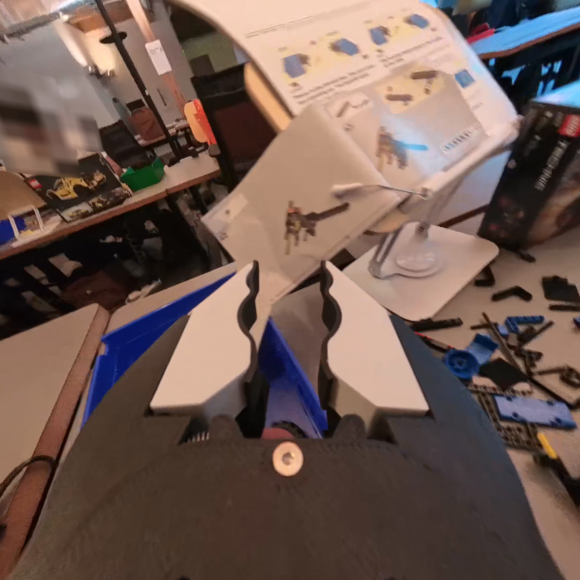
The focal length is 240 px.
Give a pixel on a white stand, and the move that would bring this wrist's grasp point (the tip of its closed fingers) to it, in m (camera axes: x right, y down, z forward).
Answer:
(417, 260), offset (0.217, -0.035, 0.262)

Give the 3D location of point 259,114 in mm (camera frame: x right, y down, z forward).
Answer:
(-134, -770, 1070)

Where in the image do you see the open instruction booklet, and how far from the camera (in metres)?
[370,103], 0.262 metres

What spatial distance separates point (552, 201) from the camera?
32.4 centimetres

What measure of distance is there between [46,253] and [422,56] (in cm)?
219.4

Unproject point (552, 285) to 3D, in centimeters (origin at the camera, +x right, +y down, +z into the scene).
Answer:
(35.4, -0.7, 32.8)

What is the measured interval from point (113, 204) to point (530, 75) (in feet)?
11.678

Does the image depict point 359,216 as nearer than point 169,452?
No

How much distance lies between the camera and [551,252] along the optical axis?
37.1cm

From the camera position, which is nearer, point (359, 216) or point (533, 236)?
point (359, 216)

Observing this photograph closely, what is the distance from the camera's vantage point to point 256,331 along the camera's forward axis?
286mm

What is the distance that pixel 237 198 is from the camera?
0.879 ft

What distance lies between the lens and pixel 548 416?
0.231 meters

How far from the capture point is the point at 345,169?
0.760ft

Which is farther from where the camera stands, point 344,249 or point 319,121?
point 344,249

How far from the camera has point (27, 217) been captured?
1463 millimetres

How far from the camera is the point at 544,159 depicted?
305 mm

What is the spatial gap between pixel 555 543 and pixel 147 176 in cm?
197.4

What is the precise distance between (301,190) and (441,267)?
0.290 meters
